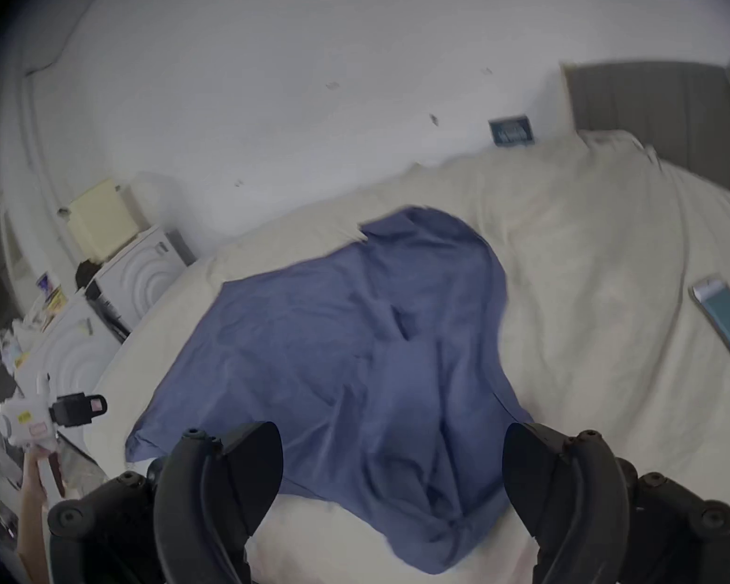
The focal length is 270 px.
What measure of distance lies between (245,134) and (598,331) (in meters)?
1.421

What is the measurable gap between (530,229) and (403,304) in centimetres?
24.0

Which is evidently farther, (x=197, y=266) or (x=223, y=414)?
(x=197, y=266)

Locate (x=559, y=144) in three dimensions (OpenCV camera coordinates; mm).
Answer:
(657, -531, 666)

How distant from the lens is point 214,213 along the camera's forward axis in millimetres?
1343

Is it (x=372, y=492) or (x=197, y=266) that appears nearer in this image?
(x=372, y=492)

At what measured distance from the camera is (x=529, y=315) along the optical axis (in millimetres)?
250

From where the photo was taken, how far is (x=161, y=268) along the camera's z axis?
125.7cm

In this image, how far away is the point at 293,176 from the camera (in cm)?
116.1

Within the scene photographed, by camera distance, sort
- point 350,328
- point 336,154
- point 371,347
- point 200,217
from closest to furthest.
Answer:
point 371,347
point 350,328
point 336,154
point 200,217

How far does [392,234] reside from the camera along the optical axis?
46.0 centimetres

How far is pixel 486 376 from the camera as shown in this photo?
21.5 centimetres

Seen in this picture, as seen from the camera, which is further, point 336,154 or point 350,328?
point 336,154

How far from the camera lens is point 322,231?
0.726 meters

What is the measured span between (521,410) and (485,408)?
0.031 metres

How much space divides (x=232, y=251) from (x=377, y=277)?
34.15 inches

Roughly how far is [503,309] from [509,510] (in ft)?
0.679

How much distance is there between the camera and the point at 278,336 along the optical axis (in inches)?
15.73

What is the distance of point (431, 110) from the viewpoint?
895 mm

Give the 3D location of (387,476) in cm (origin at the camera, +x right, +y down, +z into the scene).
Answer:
(1.5, 14.8, 17.9)

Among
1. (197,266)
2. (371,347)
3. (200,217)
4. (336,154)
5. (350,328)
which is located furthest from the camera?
(200,217)

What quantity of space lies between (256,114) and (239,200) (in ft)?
1.505

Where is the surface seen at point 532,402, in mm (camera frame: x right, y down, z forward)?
(140, 93, 181)
